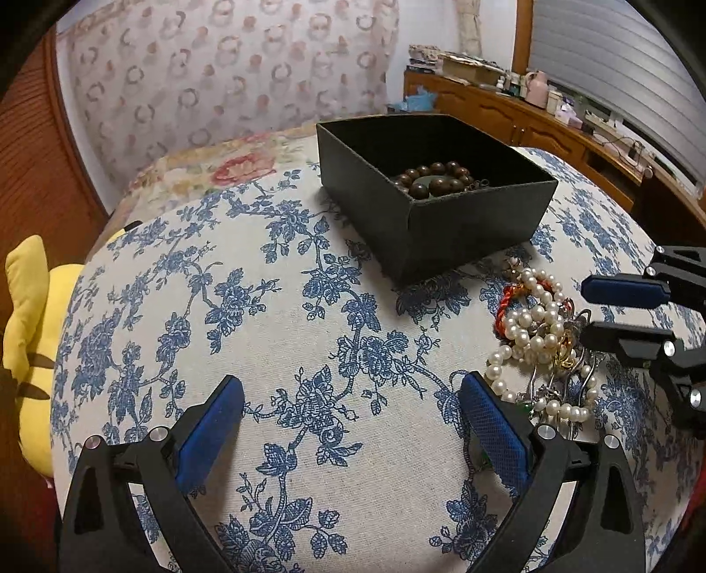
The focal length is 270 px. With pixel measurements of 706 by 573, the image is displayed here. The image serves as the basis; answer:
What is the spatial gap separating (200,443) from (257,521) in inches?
1.83

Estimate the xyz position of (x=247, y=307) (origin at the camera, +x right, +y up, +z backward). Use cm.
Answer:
(-5.8, -0.4, -14.3)

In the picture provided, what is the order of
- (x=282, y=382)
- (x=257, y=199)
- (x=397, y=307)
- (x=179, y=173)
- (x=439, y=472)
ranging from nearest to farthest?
1. (x=439, y=472)
2. (x=282, y=382)
3. (x=397, y=307)
4. (x=257, y=199)
5. (x=179, y=173)

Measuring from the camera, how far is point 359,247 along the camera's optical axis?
16.9 cm

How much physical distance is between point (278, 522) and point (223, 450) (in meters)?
0.040

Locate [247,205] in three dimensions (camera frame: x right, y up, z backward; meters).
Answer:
(-0.087, 0.079, -0.204)

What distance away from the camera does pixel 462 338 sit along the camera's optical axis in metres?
0.130

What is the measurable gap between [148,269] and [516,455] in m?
0.240

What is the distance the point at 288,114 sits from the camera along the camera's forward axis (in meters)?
1.566

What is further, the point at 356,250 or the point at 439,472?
the point at 356,250

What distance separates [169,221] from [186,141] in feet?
6.007

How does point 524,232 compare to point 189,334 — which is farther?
point 524,232

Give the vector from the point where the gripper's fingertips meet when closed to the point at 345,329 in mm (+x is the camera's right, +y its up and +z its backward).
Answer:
(-3, 20, -4)

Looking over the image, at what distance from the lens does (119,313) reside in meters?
0.140

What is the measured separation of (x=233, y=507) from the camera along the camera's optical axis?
0.081 meters

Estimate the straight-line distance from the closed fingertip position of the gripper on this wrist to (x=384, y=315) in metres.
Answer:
0.033

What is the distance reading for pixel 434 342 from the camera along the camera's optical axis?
12.9 centimetres

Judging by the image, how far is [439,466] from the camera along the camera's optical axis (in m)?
0.093

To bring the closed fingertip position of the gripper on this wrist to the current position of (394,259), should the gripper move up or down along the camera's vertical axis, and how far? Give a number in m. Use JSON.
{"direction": "up", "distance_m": 0.056}

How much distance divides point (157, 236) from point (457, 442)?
26.3cm

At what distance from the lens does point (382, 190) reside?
12.0cm

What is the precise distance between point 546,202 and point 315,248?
0.162m

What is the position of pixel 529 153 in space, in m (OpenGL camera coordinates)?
(0.266, 0.221, -0.300)

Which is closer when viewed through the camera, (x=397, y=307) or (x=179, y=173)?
(x=397, y=307)

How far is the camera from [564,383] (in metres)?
0.110

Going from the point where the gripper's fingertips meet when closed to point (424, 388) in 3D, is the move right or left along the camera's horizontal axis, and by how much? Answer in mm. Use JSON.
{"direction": "right", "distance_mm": 33}

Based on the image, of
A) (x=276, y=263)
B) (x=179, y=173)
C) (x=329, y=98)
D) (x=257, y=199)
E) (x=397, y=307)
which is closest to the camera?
(x=397, y=307)
